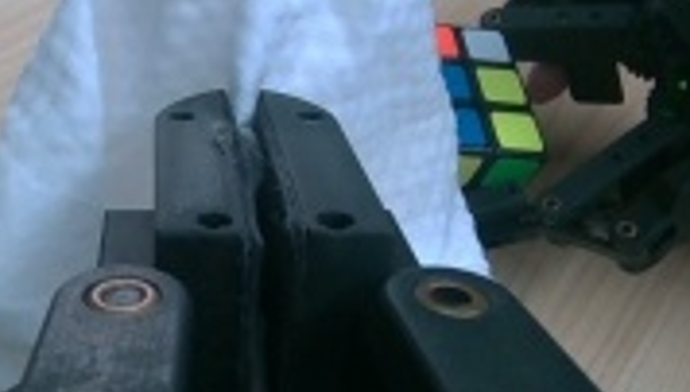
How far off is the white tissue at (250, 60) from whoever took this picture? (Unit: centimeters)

Maybe 11.2 cm.

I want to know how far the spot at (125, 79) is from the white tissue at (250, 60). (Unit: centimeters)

approx 2.1 cm

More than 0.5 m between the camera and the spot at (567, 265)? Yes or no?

No.

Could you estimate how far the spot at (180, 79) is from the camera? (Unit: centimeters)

It's 11.8 cm away.

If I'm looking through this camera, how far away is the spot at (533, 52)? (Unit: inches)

12.4 in or so.

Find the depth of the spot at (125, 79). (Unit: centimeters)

12.0 cm or so.

